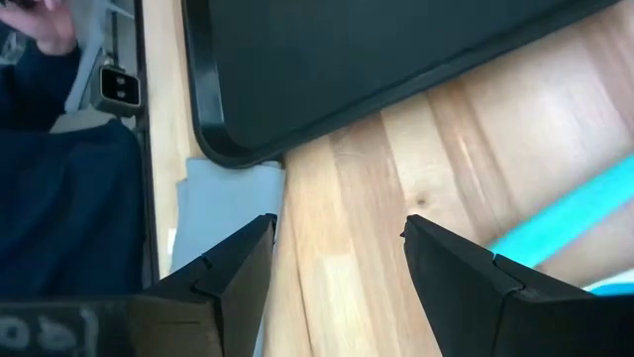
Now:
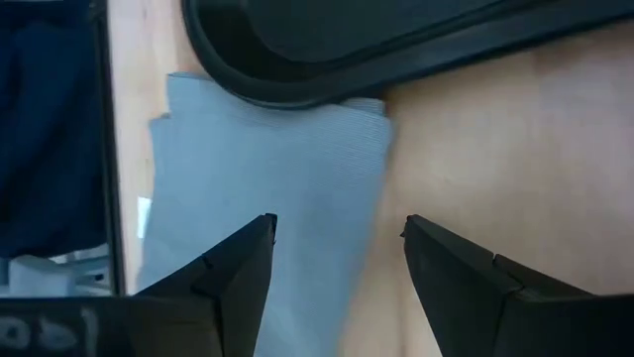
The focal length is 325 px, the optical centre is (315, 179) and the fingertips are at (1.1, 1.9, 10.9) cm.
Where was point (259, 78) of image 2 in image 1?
[229, 155]
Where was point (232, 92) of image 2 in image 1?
[217, 164]
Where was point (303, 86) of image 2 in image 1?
[248, 157]
